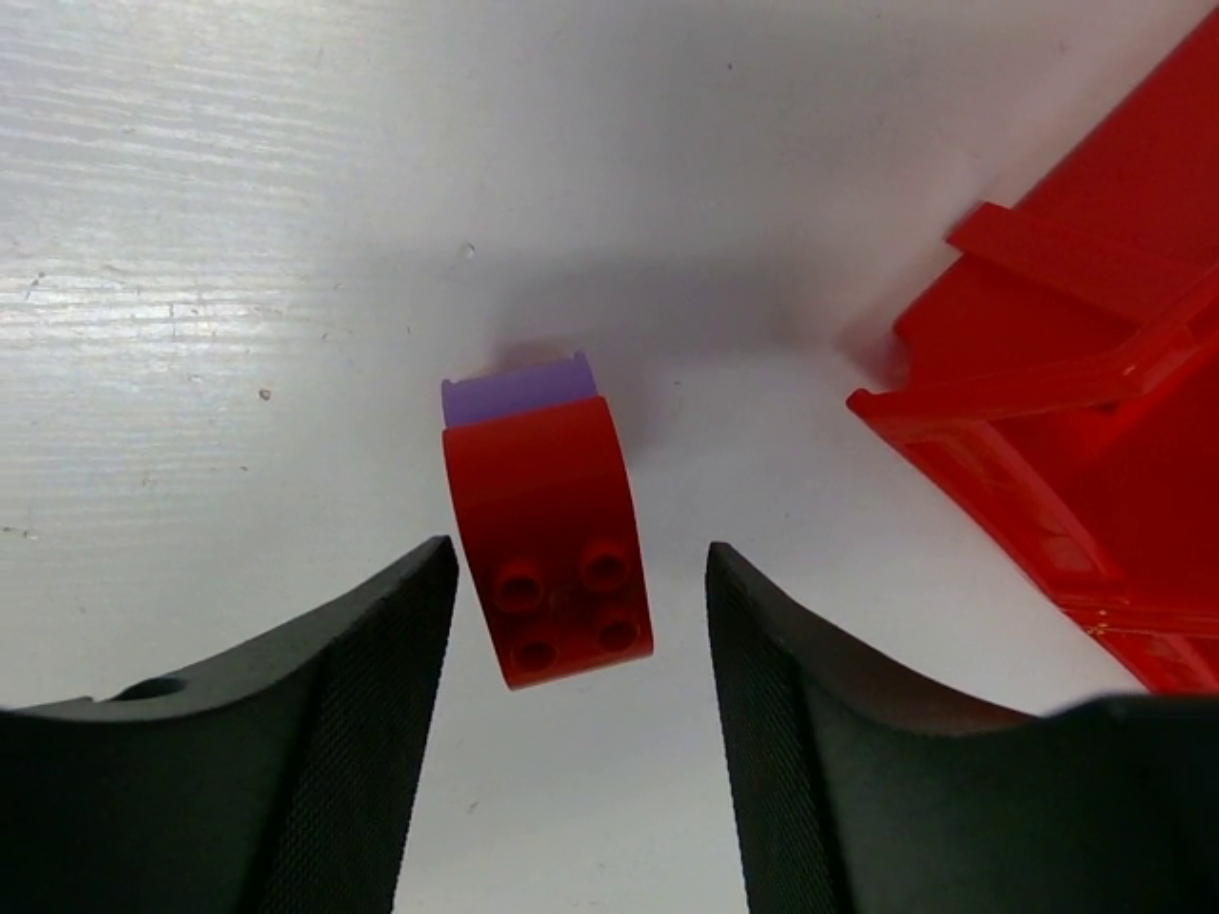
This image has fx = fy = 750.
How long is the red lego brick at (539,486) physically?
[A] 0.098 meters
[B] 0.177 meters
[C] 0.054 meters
C
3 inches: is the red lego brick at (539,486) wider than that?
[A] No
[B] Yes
A
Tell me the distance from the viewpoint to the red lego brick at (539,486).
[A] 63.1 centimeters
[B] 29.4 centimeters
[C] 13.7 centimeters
C
